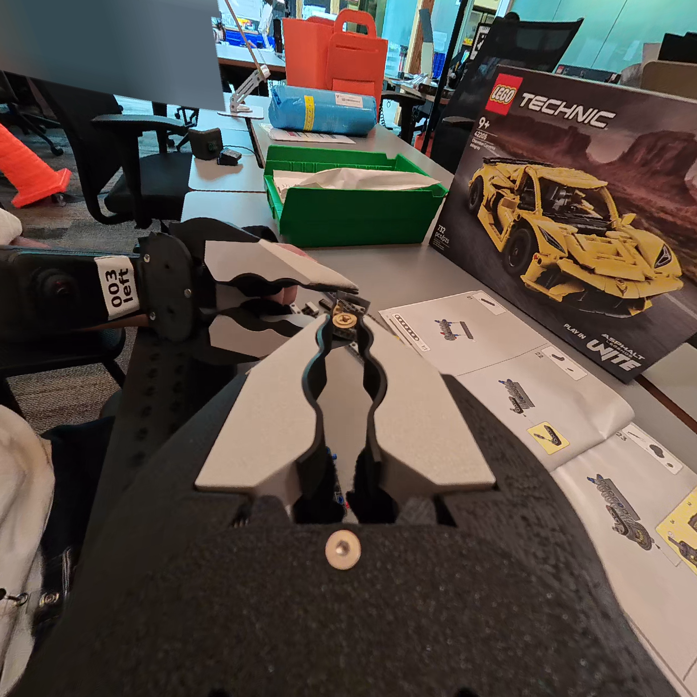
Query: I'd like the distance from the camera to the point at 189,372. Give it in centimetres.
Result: about 28.3 centimetres
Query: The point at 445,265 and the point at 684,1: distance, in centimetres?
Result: about 461.1 centimetres
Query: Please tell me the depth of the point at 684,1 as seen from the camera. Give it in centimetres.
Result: about 262.9 centimetres
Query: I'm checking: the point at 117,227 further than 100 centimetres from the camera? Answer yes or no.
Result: yes
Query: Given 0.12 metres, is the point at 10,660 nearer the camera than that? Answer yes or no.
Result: no
